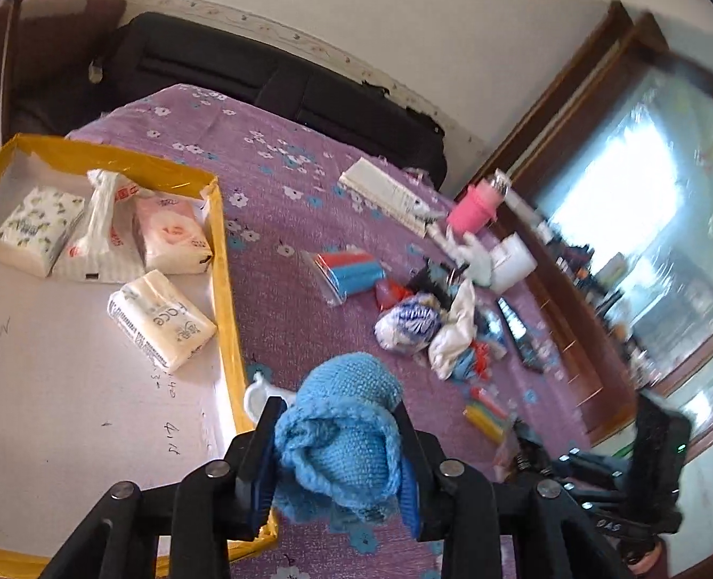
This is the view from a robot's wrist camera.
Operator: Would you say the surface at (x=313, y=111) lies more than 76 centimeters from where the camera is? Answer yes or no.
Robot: Yes
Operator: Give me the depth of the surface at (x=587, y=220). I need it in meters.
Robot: Looks like 1.320 meters.
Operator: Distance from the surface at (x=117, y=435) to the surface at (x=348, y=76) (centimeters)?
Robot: Looks like 180.0 centimeters.
